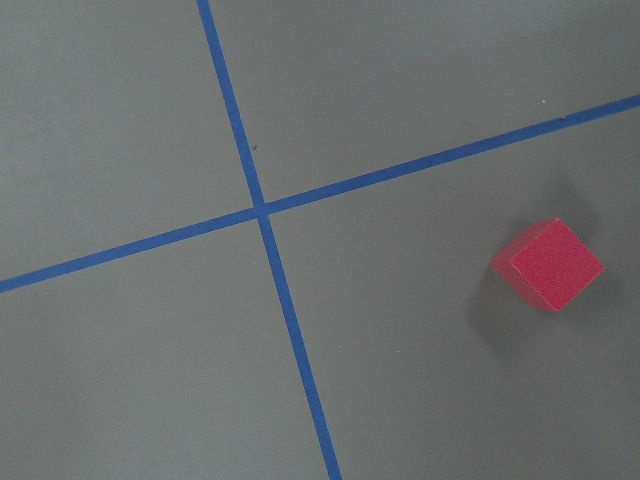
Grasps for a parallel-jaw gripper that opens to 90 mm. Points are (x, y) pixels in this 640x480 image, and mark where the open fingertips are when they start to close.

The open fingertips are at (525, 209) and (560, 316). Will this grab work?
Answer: Yes

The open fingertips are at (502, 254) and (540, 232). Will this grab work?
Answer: No

